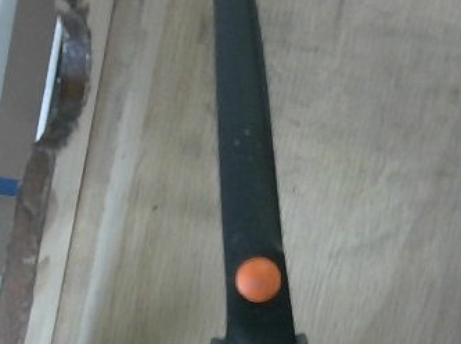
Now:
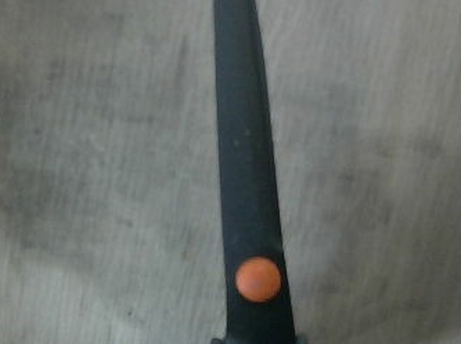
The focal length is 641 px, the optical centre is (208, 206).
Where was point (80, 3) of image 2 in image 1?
out of view
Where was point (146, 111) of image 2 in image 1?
[313, 43]
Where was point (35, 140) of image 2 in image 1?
hidden
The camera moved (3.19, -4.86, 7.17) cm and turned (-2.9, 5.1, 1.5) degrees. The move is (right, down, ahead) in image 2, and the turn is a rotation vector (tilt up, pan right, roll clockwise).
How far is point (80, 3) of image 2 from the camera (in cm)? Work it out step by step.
In image 1: out of view, so can't triangulate
Depth by eye ~ 15.9 cm
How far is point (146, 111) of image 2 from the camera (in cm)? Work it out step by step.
In image 1: (313, 43)
Lens distortion: small
Without the rotation = (313, 43) rotated by (2.9, -5.1, -1.5) degrees = (251, 8)
Parallax in x = 251 - 146 = 105 px
Pixels from centre = 251 - 208 = 43 px
Depth = (focal length * move right - pixels from centre * move ahead) / parallax = (641 * 3.19 - 43 * 7.17) / 105 = (2044.79 - 308.31) / 105 = 1736.48 / 105 = 16.5 cm
